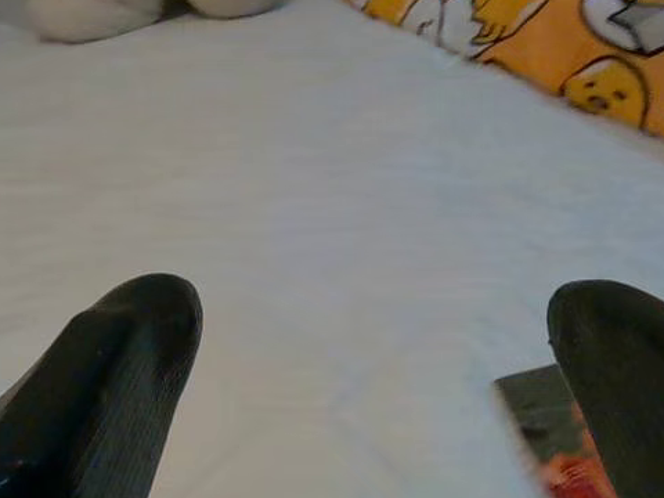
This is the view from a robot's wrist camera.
front-most of the spot at column 530, row 56, the book at column 576, row 469: book at column 576, row 469
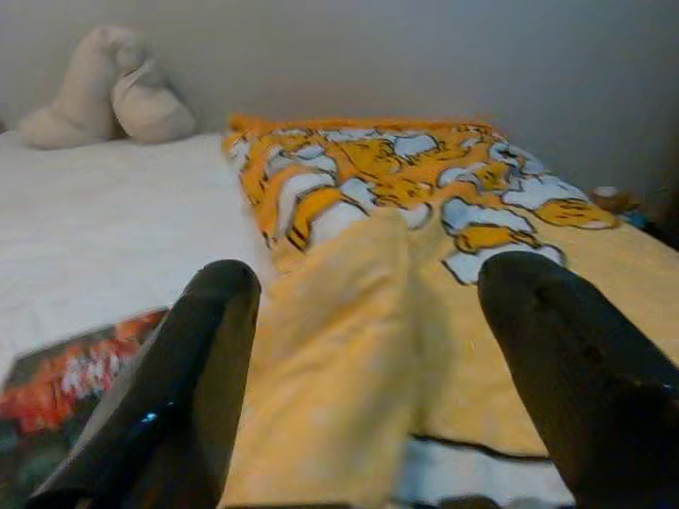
front-most of the book at column 65, row 387, the rumpled blanket at column 350, row 296: rumpled blanket
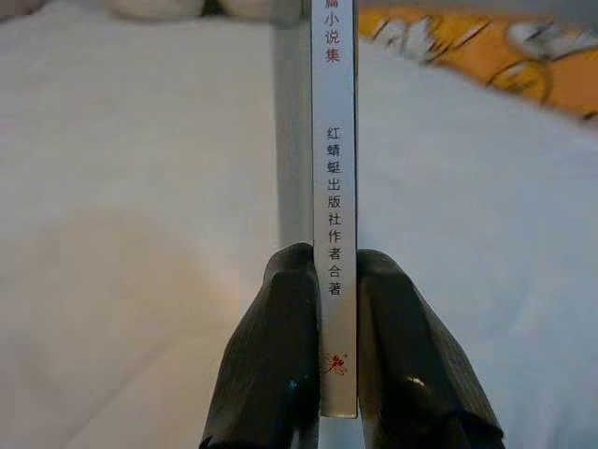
front-most of the white mattress at column 141, row 235, the thin book at column 335, row 187: thin book
